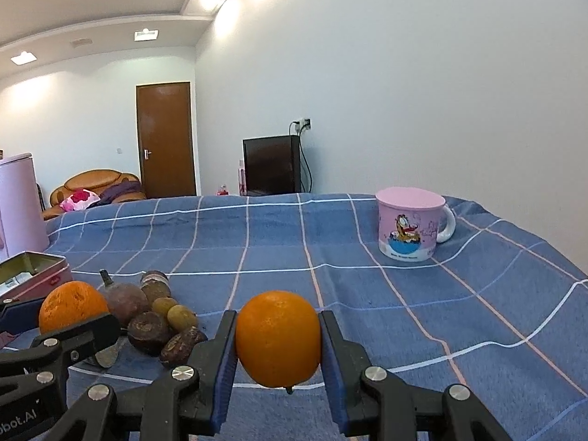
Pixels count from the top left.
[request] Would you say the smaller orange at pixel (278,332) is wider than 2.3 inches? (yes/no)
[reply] No
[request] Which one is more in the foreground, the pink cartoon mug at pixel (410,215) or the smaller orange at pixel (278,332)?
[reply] smaller orange
